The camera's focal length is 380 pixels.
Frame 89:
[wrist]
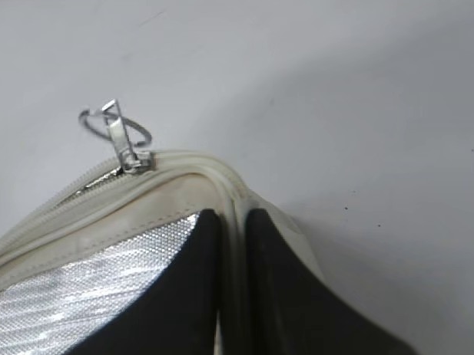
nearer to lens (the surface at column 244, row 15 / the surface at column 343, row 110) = the surface at column 343, row 110
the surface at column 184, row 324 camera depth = 66 mm
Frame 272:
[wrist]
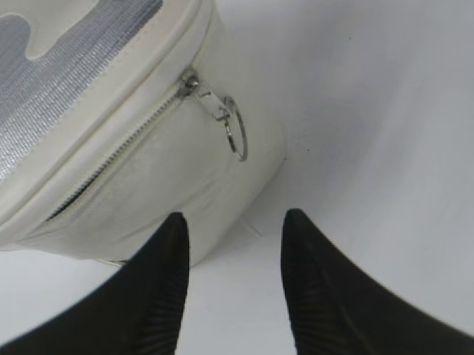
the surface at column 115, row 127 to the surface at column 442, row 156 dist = 173 mm
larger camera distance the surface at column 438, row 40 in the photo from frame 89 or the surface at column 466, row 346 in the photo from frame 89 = the surface at column 438, row 40 in the photo from frame 89
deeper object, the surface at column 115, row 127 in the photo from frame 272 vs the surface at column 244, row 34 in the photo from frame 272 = the surface at column 244, row 34 in the photo from frame 272
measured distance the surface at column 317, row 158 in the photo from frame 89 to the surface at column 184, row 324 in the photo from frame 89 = 189 mm
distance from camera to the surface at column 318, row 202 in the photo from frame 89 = 235 mm
